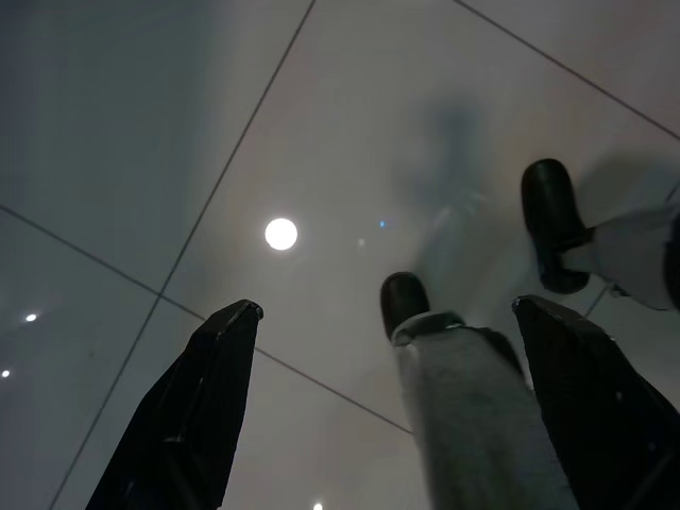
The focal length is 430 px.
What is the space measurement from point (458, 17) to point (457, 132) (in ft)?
0.52

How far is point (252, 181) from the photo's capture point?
2.172 feet

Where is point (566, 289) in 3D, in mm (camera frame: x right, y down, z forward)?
(335, 56, 647)

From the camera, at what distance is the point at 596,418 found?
7.7 cm

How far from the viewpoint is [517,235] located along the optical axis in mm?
656

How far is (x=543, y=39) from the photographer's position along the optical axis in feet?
2.00

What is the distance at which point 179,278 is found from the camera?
68.6cm

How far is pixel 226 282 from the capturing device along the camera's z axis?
0.68m

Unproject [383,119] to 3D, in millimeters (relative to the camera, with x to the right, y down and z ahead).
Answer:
(57, -197, 638)

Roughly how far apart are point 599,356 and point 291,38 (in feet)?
2.13

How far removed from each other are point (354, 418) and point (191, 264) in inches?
14.19

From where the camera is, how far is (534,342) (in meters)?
0.10

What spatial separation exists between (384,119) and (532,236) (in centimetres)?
28.5

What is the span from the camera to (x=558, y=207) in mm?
625

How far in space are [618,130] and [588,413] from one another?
687 millimetres

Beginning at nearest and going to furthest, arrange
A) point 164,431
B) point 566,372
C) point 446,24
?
point 164,431, point 566,372, point 446,24

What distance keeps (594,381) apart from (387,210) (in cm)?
58.6

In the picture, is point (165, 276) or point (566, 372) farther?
point (165, 276)

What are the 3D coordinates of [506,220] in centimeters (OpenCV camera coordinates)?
(24.5, -4.8, 65.2)

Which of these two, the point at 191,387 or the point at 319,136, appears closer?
the point at 191,387

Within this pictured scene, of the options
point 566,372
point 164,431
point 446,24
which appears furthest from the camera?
point 446,24

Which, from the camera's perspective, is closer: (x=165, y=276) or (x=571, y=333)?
(x=571, y=333)

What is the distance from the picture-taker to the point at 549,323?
9.6 centimetres
